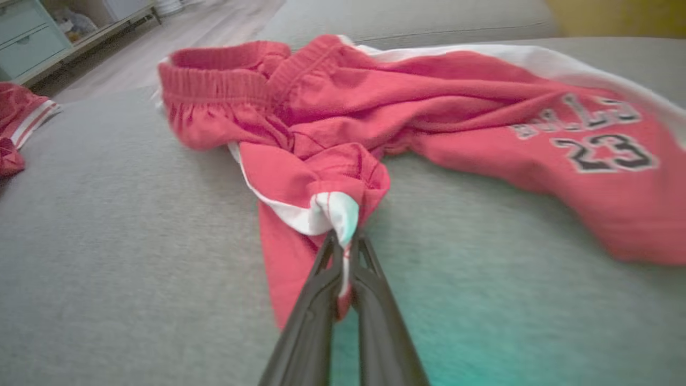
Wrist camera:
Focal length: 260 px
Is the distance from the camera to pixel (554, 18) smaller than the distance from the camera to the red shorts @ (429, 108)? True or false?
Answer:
false
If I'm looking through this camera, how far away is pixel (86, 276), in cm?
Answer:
15.1 cm
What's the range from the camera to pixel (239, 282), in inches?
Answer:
5.3 in
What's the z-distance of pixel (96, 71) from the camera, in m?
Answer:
1.712 m
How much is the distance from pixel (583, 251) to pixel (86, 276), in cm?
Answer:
27.2 cm
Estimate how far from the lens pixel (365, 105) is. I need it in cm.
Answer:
16.2 cm
